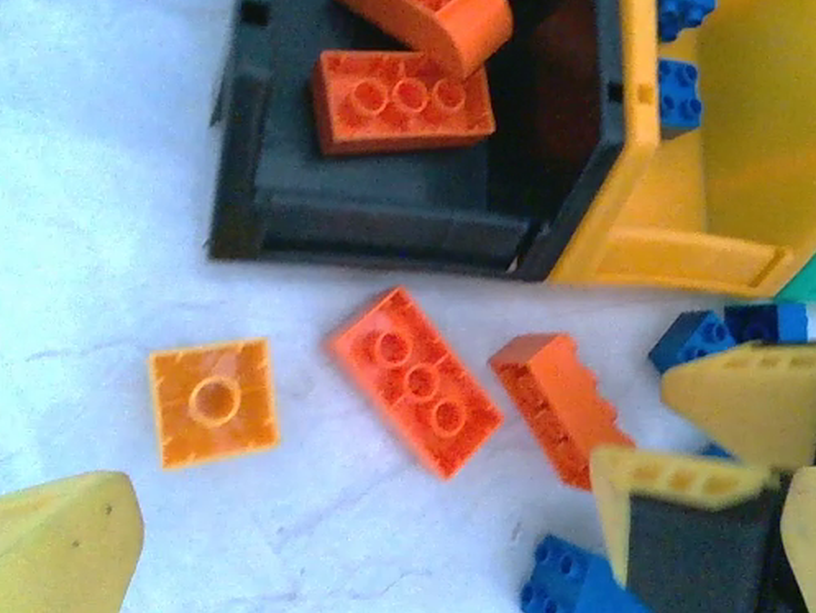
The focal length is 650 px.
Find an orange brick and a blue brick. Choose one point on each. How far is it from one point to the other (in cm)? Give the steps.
Orange brick: pixel (210, 390), depth ≈ 18.2 cm
Blue brick: pixel (696, 336), depth ≈ 28.7 cm
Offset in the image plane ≈ 17.7 cm
Depth offset = 28.7 − 18.2 = 10.5 cm
Total distance = √(offset in the image plane² + depth offset²) = √(17.7² + 10.5²) = 20.6 cm
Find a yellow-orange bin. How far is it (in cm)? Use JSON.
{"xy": [724, 207], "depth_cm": 30.8}
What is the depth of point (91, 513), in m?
0.082
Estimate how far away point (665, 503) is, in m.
0.173
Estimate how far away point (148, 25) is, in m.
0.223
